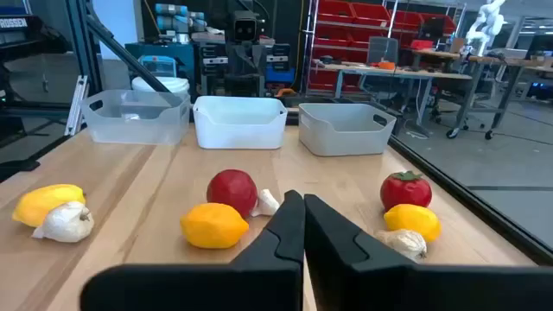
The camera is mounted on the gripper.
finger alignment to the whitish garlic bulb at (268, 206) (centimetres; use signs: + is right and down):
(-2.5, +14.3)
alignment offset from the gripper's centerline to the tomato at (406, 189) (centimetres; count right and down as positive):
(+16.9, +12.6)
